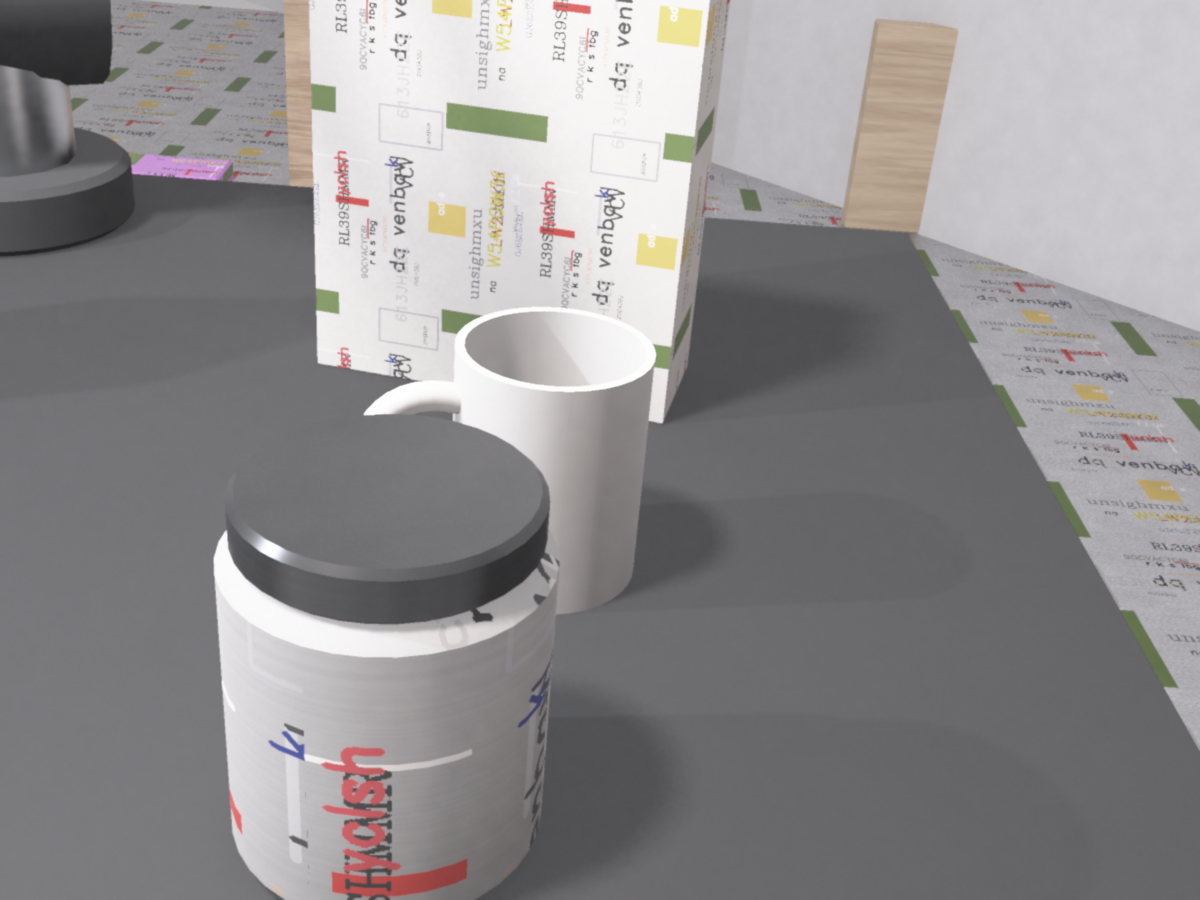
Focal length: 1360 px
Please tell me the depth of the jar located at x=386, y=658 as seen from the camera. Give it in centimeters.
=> 30.3
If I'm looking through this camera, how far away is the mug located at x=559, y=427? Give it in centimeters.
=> 43.8
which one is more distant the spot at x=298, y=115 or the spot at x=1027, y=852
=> spot at x=298, y=115
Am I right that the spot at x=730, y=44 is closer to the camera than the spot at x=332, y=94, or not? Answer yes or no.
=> no
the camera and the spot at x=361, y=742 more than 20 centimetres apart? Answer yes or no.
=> yes
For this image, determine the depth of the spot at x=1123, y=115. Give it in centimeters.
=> 271.9
